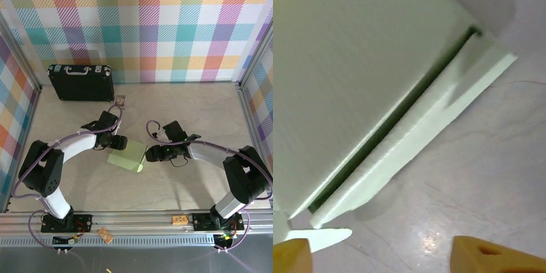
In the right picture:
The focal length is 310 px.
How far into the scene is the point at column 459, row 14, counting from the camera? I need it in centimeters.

Approximately 10.3 cm.

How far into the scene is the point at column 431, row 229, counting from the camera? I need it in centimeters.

Approximately 14.7 cm.

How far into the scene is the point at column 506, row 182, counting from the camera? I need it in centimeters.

Approximately 13.0 cm.

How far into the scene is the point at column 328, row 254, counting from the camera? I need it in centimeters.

Approximately 18.2 cm.

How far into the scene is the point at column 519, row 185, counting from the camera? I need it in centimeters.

Approximately 12.7 cm.

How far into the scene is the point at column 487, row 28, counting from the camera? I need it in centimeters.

Approximately 13.0 cm.

